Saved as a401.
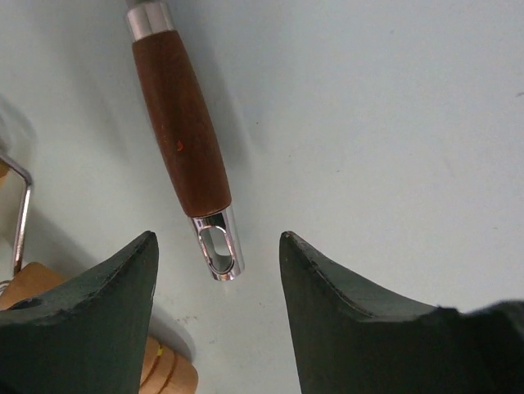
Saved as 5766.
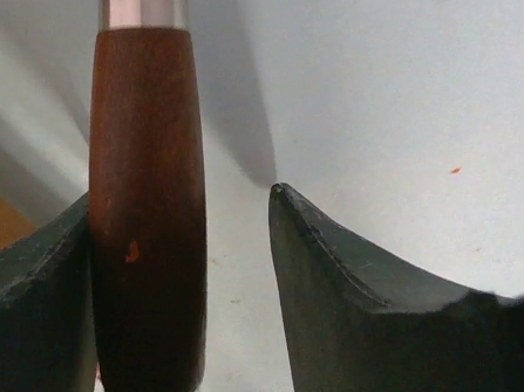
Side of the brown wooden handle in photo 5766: left.
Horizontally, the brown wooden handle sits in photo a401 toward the left.
